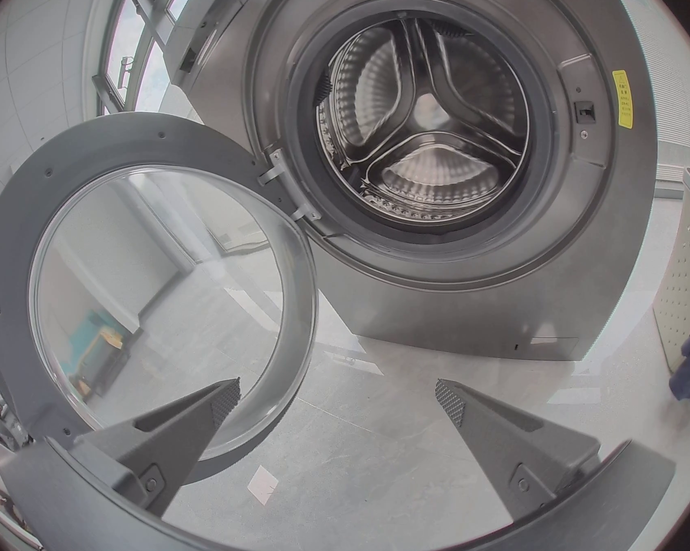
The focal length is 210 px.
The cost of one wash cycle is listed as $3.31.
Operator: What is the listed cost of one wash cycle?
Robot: $3.31
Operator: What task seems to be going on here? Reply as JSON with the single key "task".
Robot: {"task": "using a washing machine, perhaps closing or loading it"}
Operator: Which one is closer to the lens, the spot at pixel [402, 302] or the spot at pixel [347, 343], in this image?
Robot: Looks like the spot at pixel [402, 302].
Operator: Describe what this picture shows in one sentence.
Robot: A gripper with two dark, textured fingers faces a grey front-loading washing machine whose door is open, showing an empty metal drum.
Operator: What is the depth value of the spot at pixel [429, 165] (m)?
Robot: Roughly 0.457 m.
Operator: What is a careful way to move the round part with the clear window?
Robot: Swing it gently on its hinge
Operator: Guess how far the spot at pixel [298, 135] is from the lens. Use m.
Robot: The camera is 0.251 m from the spot at pixel [298, 135].
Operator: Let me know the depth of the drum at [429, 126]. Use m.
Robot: Roughly 0.394 m from the viewpoint.
